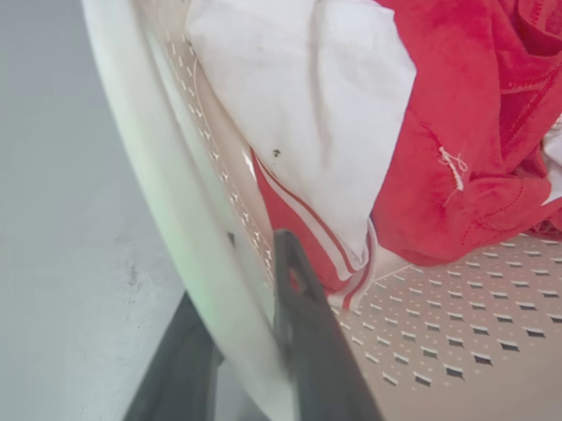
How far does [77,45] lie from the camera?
38.9cm

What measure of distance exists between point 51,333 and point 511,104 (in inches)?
17.87

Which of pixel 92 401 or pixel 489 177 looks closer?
pixel 489 177

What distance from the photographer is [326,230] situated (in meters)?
0.228

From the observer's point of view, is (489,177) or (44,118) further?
(44,118)

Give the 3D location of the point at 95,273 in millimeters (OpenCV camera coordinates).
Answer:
(-192, 65, 402)

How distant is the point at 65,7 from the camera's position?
0.387 metres

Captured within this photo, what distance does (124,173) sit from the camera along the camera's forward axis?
400mm

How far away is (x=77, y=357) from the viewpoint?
0.404m

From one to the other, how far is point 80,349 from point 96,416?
2.79 inches

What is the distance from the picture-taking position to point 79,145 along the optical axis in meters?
0.398

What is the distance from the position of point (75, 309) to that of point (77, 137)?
17.9 centimetres

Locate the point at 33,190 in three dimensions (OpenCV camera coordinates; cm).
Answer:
(-25.3, -2.0, 39.3)

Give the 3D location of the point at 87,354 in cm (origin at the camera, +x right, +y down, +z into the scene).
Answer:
(-20.4, 15.3, 40.5)

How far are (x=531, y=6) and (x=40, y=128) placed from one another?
41.9 centimetres

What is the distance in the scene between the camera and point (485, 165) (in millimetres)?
235

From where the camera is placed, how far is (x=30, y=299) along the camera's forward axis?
39.5cm

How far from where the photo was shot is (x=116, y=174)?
400 mm

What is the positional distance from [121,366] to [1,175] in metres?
0.234

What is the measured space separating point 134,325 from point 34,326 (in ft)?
0.342
